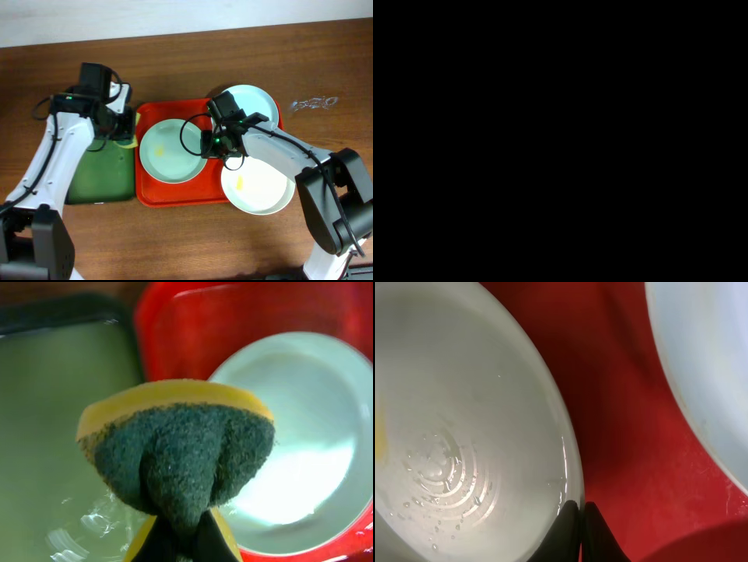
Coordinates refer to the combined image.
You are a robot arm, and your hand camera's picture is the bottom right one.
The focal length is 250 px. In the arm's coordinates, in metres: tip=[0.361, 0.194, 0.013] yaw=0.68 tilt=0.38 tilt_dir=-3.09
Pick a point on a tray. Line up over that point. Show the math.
Tray: at (620, 422)
Where the gripper would land: (590, 493)
Offset right in the picture ≈ 0.012 m
Offset up in the picture ≈ 0.033 m
Picture right, in the arm's axes = (cos(yaw), sin(yaw)) = (cos(0.68), sin(0.68)) = (0.778, 0.629)
Picture up, in the arm's axes = (-sin(yaw), cos(yaw)) = (-0.629, 0.778)
Move = offset right × picture right + offset up × picture up = 0.012 × (0.778, 0.629) + 0.033 × (-0.629, 0.778) = (-0.011, 0.033) m
Goal = tip + move = (0.361, 0.194) + (-0.011, 0.033) = (0.350, 0.227) m
Distance to move = √((-0.011)² + 0.033²) = 0.035 m
Lined up before moving (within 0.02 m)? 0.035 ≥ 0.02, so no
